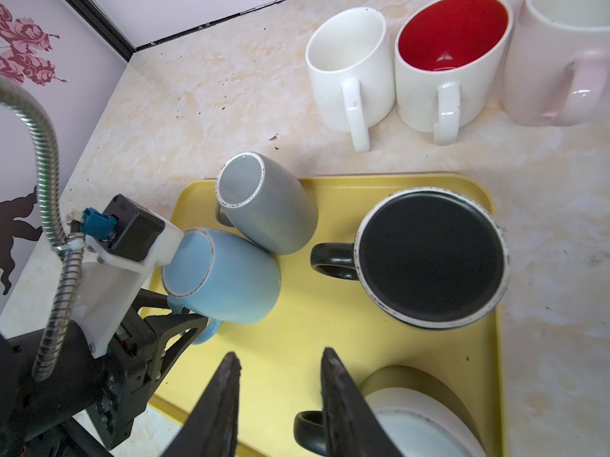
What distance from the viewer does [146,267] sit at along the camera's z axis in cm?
16.7

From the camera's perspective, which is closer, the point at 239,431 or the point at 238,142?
the point at 239,431

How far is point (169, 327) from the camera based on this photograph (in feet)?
0.647

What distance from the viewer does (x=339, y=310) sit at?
26.0cm

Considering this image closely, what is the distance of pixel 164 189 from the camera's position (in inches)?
16.41

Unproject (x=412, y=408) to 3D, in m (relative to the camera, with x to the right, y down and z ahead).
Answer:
(0.053, 0.084, 0.137)

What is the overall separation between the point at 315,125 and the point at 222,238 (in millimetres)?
209

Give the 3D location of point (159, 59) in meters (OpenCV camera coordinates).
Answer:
(-0.358, -0.388, 0.583)

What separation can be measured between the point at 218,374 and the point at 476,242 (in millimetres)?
148

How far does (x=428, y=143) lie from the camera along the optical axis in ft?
0.940

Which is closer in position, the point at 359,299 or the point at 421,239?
the point at 421,239

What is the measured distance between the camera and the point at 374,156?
0.304 metres

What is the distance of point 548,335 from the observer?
209mm

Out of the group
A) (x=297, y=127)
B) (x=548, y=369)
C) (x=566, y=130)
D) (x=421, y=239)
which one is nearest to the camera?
(x=421, y=239)

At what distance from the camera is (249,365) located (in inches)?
10.66

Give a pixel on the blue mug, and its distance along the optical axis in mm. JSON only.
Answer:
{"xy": [228, 277], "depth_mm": 215}

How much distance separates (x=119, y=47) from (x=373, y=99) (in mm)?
732

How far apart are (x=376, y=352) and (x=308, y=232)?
12.5cm

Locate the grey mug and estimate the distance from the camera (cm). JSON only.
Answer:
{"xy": [270, 206], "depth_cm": 22.5}

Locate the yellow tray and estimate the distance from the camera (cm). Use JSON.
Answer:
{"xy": [318, 317], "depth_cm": 26.5}
